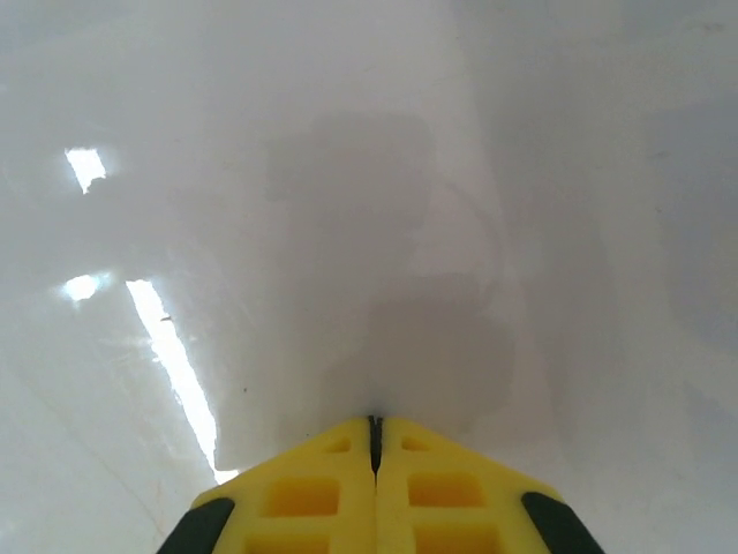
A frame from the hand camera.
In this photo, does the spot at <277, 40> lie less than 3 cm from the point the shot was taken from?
no
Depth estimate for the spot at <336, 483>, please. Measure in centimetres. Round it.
around 7 cm
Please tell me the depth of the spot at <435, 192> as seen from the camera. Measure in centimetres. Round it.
around 8 cm
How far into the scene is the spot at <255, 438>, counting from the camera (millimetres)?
around 89 mm
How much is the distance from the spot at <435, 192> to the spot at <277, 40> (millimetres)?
around 36 mm
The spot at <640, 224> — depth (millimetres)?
around 84 mm
